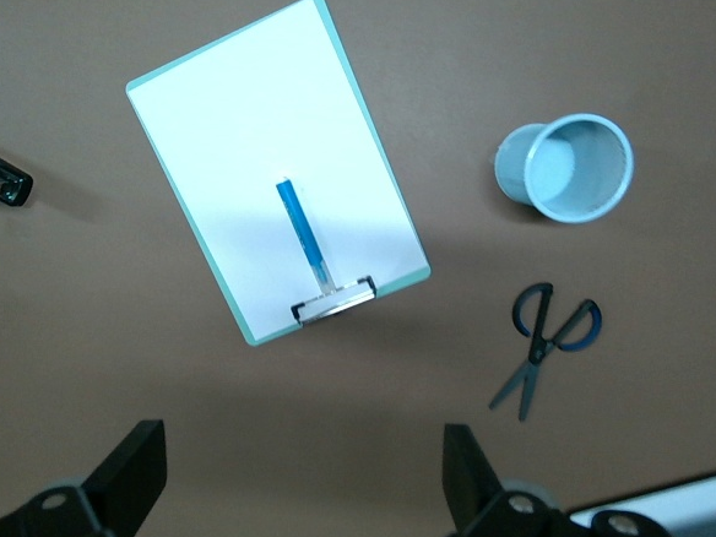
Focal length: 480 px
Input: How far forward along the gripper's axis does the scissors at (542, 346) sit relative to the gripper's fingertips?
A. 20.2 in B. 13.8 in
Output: B
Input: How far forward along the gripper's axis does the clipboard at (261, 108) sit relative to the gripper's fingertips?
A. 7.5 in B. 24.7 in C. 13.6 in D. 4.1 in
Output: C
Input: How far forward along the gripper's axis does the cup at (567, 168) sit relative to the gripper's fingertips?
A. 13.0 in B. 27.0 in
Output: A
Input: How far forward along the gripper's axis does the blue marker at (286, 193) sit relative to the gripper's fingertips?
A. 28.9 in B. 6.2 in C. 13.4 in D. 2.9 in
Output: C
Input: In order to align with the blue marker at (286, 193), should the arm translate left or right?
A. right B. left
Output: B
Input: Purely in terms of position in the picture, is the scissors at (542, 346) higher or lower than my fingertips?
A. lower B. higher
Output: B
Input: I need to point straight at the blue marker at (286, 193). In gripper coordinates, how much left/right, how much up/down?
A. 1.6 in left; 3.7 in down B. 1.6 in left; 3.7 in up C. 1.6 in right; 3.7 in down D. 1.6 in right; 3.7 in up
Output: B
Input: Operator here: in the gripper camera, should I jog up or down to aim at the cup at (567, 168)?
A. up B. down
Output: A
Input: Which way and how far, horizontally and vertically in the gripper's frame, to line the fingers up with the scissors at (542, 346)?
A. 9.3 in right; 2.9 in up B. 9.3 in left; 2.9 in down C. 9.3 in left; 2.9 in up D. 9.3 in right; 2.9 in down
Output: D
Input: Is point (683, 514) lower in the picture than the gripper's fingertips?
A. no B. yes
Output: B
